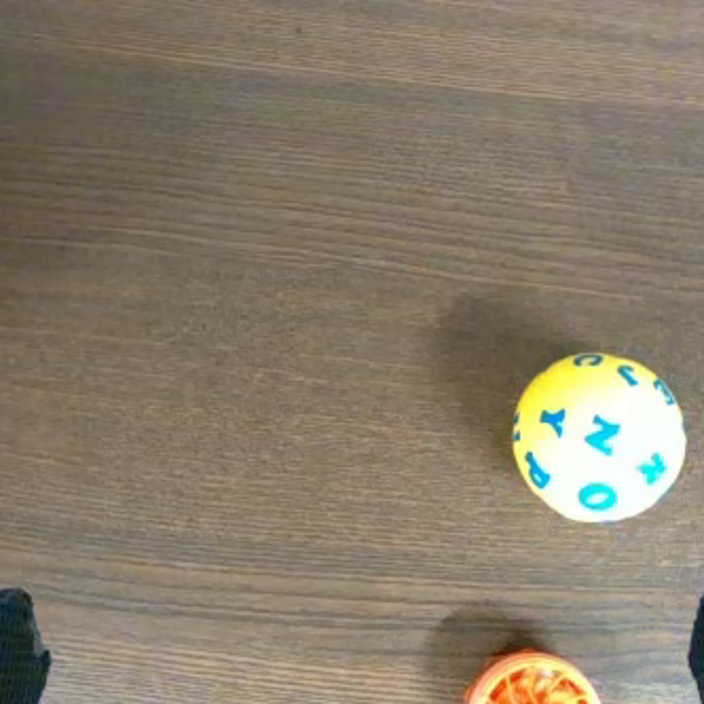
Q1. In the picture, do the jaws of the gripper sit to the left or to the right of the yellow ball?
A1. left

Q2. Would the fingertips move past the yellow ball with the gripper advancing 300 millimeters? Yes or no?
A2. yes

